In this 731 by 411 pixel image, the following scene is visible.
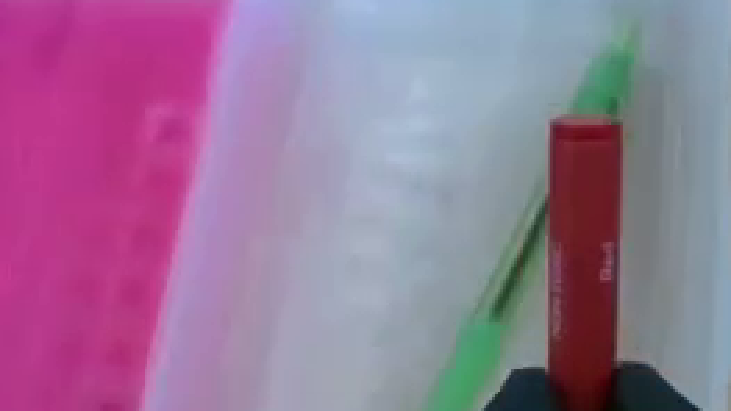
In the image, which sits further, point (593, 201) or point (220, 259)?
point (220, 259)

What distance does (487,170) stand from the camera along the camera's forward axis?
255 mm

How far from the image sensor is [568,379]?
0.093 meters

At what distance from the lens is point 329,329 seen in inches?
9.73

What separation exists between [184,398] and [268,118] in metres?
0.082

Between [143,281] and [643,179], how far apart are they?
14.4cm

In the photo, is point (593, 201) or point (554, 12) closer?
point (593, 201)

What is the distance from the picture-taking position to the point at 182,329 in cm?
22.4

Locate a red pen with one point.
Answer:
(579, 262)

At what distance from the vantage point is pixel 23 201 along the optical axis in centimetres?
28.5

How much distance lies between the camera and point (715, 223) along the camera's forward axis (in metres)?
0.205

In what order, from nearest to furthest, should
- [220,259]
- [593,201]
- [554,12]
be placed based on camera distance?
[593,201] < [220,259] < [554,12]

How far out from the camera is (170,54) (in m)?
0.293

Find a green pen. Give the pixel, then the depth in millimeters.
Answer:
[510, 290], 237 millimeters

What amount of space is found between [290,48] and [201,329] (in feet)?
0.289

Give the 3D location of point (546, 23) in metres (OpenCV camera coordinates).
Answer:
(0.054, -0.054, 0.268)

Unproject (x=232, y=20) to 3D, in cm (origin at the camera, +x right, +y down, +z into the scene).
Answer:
(-3.4, -4.8, 24.8)

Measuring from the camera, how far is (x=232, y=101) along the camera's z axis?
0.244 metres

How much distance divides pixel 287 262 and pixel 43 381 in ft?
0.244
